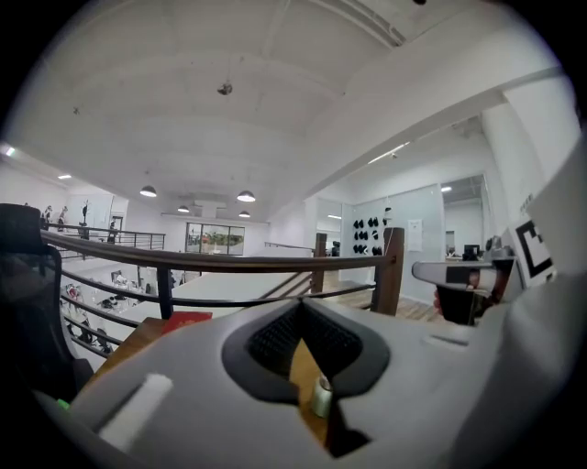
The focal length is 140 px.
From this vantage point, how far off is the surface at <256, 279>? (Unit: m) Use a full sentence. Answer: Measured from the camera, the surface at <256, 279> is 2.05 meters away.
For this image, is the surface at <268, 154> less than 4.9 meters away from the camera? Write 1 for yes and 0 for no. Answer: 1
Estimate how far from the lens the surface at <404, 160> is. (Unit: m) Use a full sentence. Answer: The camera is separated from the surface at <404, 160> by 2.36 meters.
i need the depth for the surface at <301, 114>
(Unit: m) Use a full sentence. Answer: The z-distance from the camera to the surface at <301, 114> is 2.14 meters.
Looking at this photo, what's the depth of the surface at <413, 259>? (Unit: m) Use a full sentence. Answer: The surface at <413, 259> lies at roughly 2.36 meters from the camera.
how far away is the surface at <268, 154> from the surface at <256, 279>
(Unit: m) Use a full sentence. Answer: From the surface at <256, 279> to the surface at <268, 154> it is 3.05 meters.
